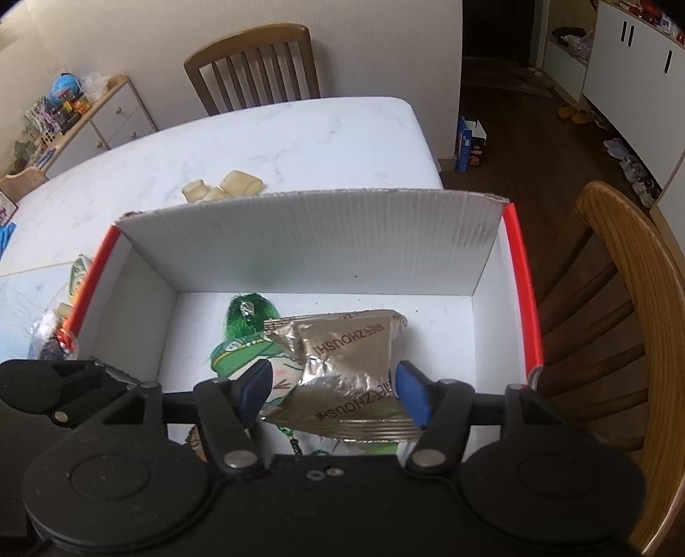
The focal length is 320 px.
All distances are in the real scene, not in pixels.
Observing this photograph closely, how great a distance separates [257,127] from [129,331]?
0.353 metres

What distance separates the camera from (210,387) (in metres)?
0.088

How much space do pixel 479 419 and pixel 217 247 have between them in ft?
0.672

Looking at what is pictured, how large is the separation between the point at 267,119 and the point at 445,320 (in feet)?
1.306

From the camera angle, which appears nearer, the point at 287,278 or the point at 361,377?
the point at 361,377

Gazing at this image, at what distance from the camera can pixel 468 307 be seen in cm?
24.0

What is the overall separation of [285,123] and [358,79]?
31.76 inches

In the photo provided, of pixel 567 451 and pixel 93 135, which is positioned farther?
pixel 93 135

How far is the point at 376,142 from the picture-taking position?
36.2cm

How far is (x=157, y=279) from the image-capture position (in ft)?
0.854

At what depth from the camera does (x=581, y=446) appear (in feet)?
0.162

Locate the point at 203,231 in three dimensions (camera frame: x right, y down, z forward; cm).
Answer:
(-9.4, -4.3, 20.9)

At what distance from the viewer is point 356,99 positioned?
424 mm

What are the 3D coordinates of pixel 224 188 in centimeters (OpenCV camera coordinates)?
(-13.2, -12.3, 34.6)

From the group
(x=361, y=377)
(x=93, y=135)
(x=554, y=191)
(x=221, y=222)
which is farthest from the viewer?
(x=554, y=191)

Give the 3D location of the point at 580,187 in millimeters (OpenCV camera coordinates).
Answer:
(1261, -546, 1226)

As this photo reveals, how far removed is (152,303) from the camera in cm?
25.1

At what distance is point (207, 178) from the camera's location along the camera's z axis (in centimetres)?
38.2

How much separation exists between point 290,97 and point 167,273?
3.351ft

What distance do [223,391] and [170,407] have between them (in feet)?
0.058

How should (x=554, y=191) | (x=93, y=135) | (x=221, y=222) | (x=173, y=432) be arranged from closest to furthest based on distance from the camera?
1. (x=221, y=222)
2. (x=173, y=432)
3. (x=93, y=135)
4. (x=554, y=191)

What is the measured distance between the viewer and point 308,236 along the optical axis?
20.5cm

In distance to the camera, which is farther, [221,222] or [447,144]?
[447,144]
